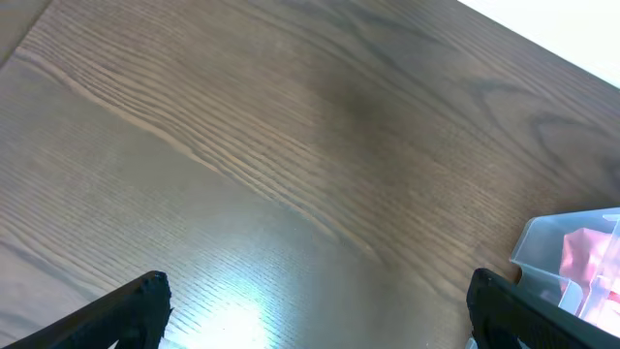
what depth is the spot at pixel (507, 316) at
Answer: 2.8 inches
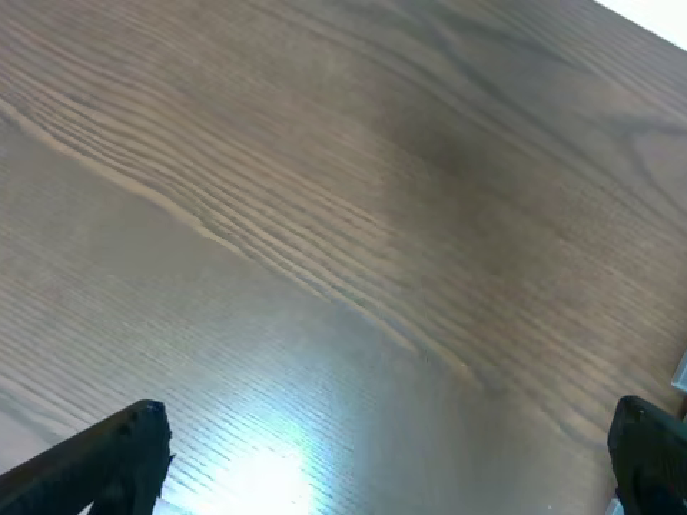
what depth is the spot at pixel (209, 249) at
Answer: 15.3 inches
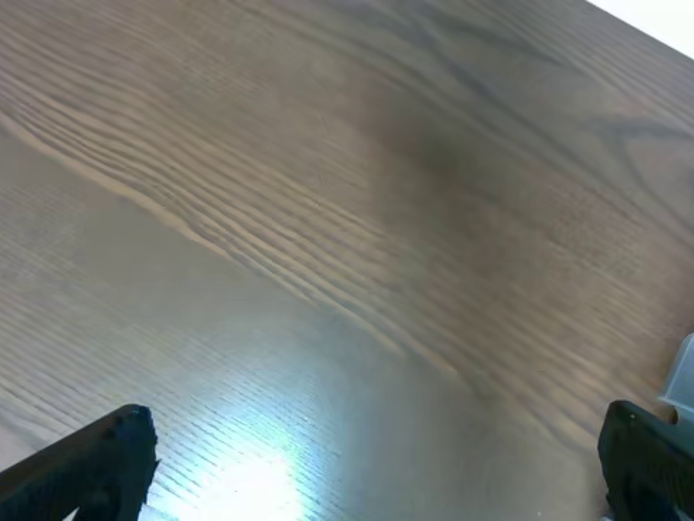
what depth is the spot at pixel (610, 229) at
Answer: 15.3 inches
